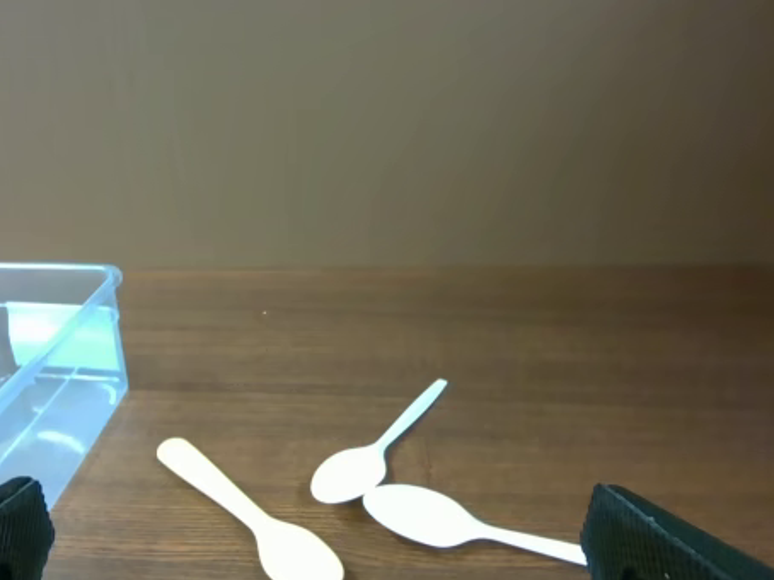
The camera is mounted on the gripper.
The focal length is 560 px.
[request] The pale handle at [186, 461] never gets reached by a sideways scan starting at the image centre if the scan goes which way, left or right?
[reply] right
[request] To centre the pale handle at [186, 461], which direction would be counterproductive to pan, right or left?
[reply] right
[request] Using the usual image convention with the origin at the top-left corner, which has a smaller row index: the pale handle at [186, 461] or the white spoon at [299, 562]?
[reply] the pale handle
